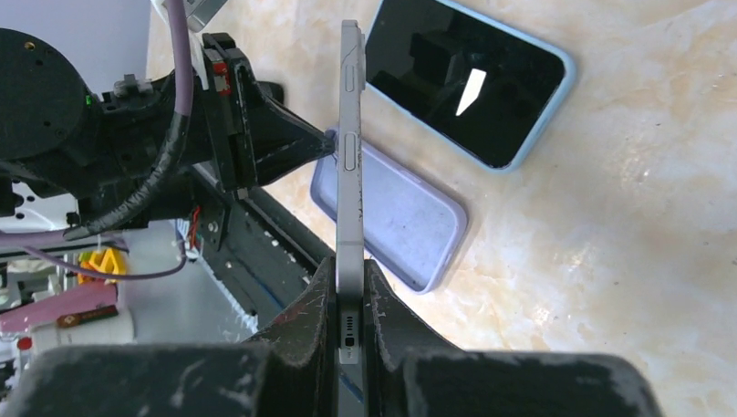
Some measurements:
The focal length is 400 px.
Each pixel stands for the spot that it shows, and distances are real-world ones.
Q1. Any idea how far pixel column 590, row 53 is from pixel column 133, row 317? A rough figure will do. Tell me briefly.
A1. 35 inches or so.

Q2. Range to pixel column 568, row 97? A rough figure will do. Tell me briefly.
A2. Around 9 inches.

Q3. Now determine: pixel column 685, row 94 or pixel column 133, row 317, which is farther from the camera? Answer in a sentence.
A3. That would be pixel column 133, row 317.

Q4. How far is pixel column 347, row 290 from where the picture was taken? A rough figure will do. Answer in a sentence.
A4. That's 4 inches.

